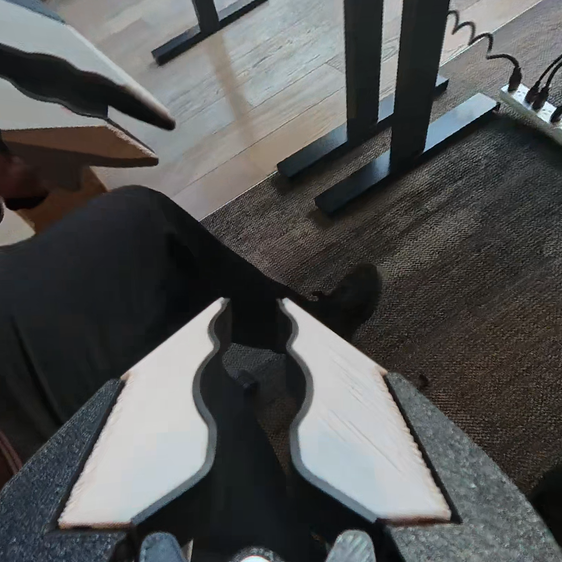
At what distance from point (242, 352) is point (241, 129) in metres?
0.838

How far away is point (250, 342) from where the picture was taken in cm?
53.4

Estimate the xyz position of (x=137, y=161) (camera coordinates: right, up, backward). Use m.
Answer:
(-0.069, 0.054, -0.184)

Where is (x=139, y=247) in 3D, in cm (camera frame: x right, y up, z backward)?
(-13.5, 2.7, -35.4)

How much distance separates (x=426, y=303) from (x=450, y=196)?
326 millimetres

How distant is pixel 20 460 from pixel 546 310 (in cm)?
93.9

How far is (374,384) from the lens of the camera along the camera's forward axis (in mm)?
92

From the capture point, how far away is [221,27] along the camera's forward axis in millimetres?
1812

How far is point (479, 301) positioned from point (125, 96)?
84.9cm

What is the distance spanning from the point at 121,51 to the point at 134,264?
6.520 ft

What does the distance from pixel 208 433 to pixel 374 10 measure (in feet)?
3.703

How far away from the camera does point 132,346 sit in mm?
312

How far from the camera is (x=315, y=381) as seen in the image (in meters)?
0.092

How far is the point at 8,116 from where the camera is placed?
166mm

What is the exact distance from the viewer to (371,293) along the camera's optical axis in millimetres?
809

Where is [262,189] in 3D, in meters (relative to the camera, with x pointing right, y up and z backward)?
(-0.060, 0.259, -1.193)

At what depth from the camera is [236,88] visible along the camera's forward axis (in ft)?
5.022

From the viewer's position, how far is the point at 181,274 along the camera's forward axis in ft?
1.184
